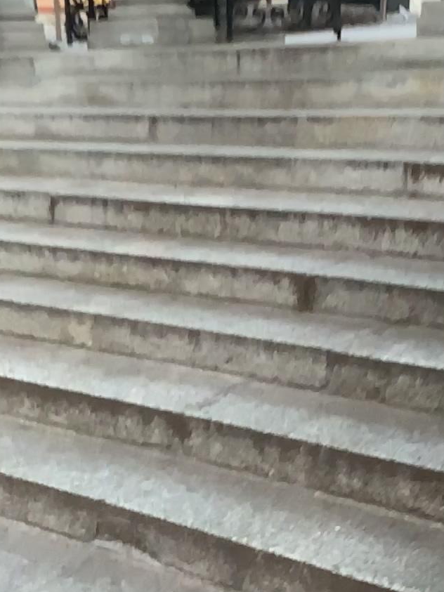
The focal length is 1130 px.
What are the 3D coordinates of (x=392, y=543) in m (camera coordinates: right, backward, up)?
(0.39, -2.60, -0.57)

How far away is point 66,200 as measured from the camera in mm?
4690

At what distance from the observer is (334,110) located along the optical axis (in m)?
4.71

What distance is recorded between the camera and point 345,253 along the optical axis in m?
3.70

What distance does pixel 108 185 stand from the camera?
15.3 feet

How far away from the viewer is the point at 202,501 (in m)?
2.90

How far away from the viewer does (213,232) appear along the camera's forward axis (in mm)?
4086

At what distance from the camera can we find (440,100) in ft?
14.9

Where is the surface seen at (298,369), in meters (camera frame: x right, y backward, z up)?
(0.22, -3.32, -0.21)

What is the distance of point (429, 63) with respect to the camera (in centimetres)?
494

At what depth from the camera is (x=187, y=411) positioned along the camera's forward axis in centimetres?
322
